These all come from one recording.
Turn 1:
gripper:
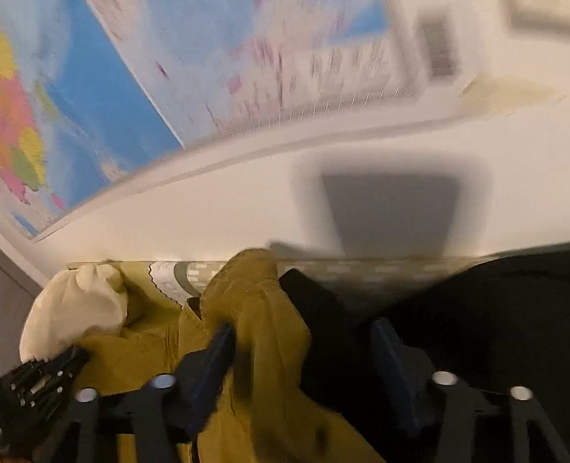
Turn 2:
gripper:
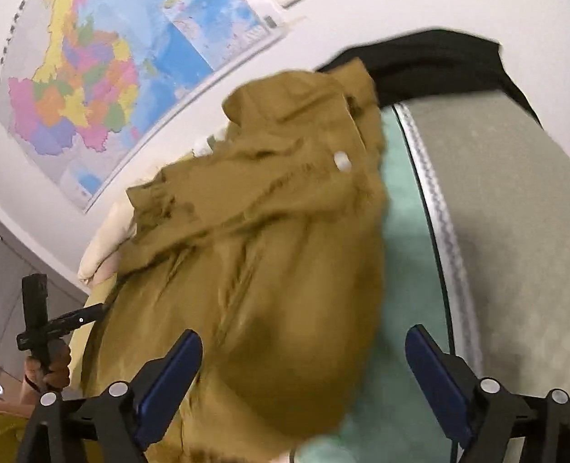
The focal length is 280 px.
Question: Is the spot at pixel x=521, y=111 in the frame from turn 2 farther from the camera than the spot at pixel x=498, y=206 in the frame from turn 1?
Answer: Yes

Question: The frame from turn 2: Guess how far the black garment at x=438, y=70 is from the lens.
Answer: 259 mm

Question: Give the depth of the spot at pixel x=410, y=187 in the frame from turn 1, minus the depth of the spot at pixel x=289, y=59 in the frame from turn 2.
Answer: -310 mm

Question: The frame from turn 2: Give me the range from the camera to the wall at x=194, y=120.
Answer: 590 mm

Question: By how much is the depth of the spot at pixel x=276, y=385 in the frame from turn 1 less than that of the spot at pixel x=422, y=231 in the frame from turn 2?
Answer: 88 mm

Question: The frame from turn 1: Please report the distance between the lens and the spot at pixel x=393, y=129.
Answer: 131 mm

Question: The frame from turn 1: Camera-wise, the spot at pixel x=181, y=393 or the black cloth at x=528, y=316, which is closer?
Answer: The spot at pixel x=181, y=393

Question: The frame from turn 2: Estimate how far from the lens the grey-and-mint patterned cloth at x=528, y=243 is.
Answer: 124 mm

